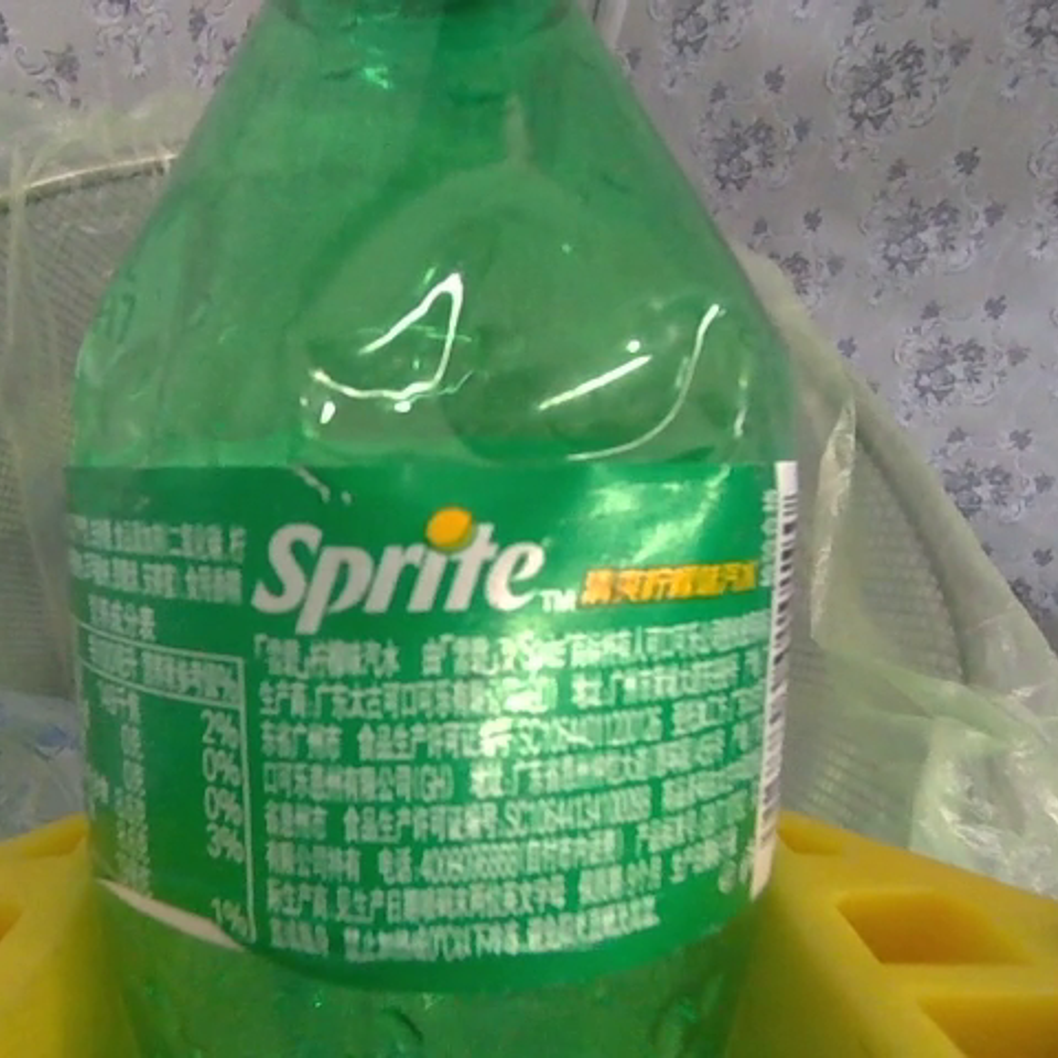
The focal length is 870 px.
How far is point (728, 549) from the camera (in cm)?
6.1
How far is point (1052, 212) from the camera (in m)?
0.45
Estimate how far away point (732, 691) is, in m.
0.06
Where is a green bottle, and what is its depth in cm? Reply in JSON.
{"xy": [433, 501], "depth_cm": 5.4}
